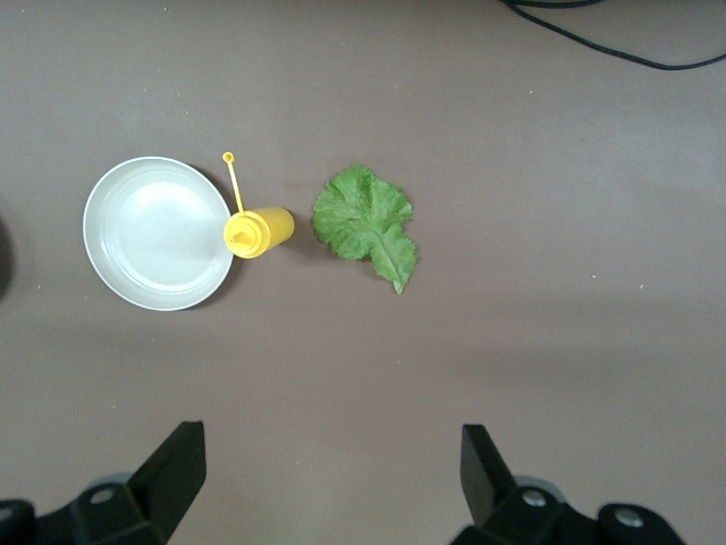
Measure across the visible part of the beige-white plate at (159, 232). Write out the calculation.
Actual size ≈ 19.8 cm
Edge pixels: (150, 157), (163, 310)
Size in pixels = √((163 - 150)² + (310 - 157)²) = 154 px
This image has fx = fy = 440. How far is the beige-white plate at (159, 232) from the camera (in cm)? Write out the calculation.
Distance = focal length · actual size / size in pixels = 440 · 19.8 / 154 = 56.6 cm
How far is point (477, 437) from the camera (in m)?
0.134
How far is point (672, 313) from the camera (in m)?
0.581
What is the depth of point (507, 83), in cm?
53.9
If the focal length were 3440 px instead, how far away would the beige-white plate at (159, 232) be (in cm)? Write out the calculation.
Distance = focal length · actual size / size in pixels = 3440 · 19.8 / 154 = 442.3 cm
